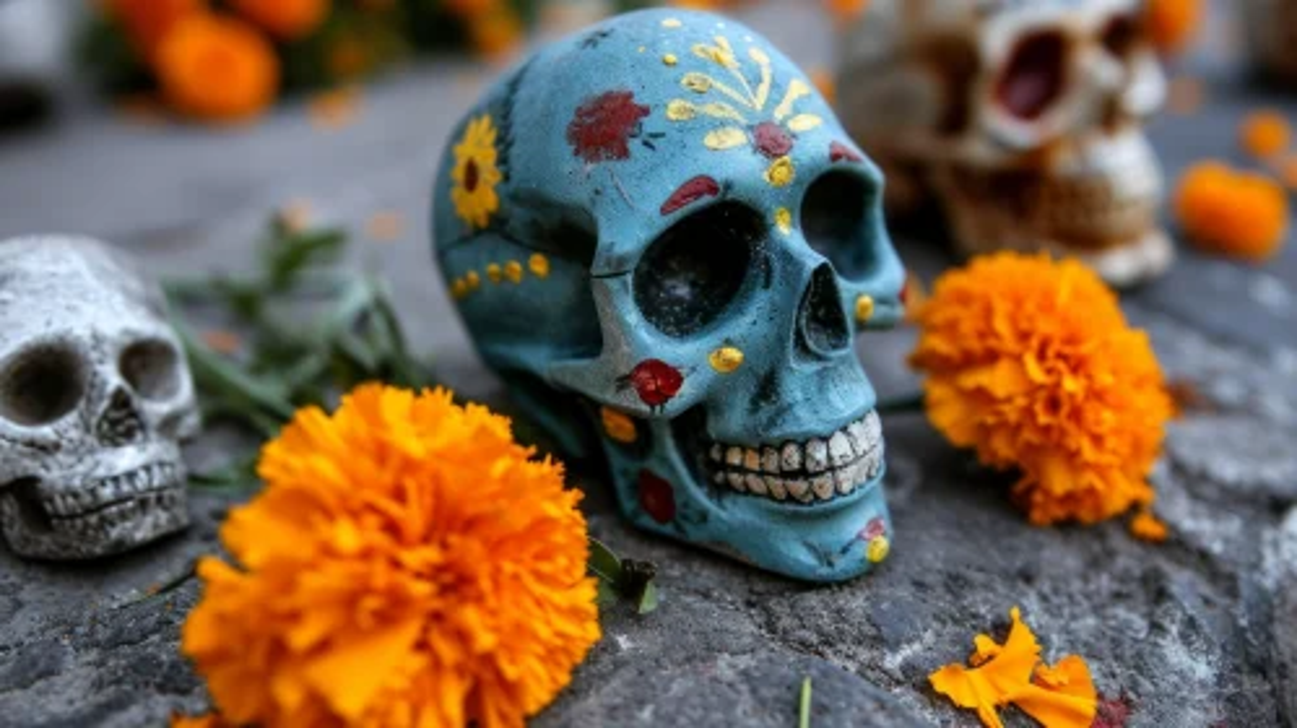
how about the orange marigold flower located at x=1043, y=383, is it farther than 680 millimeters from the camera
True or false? false
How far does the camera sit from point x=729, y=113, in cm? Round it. 34 centimeters
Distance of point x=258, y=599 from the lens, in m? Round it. 0.29 meters
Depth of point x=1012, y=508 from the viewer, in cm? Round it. 39 centimeters
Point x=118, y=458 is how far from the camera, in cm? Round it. 36 centimeters
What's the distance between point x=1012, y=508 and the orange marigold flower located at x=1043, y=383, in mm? 37 millimeters
